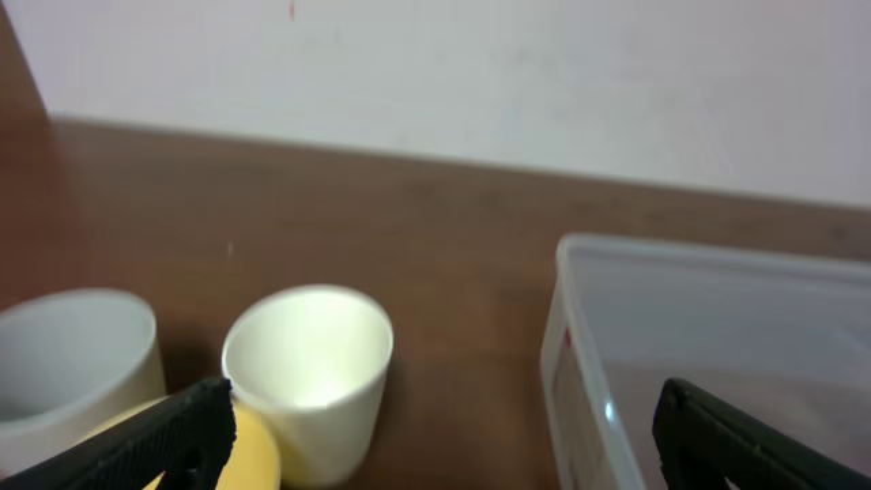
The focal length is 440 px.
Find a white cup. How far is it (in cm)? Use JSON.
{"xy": [309, 339], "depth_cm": 24.2}
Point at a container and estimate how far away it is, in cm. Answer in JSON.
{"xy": [745, 321], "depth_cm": 30.1}
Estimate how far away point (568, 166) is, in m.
0.594
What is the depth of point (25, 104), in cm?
56.9
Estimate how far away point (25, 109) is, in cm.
57.0
